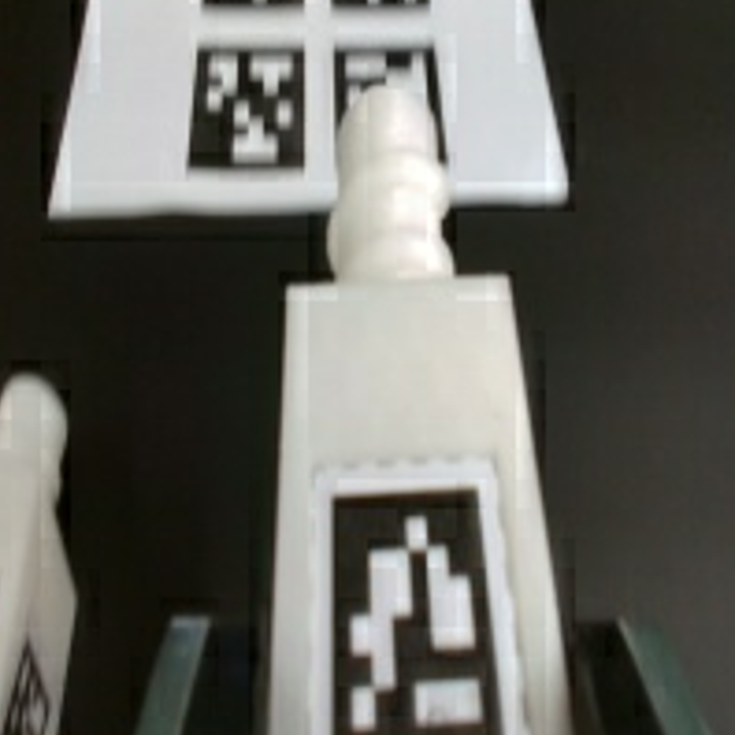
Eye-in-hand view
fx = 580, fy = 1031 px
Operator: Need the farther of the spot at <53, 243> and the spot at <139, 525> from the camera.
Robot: spot at <53, 243>
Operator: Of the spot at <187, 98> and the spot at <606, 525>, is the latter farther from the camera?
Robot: No
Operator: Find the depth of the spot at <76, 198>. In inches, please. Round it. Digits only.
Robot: 9
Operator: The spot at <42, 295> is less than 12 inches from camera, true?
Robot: Yes
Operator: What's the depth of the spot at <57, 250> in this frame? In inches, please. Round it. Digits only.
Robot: 9
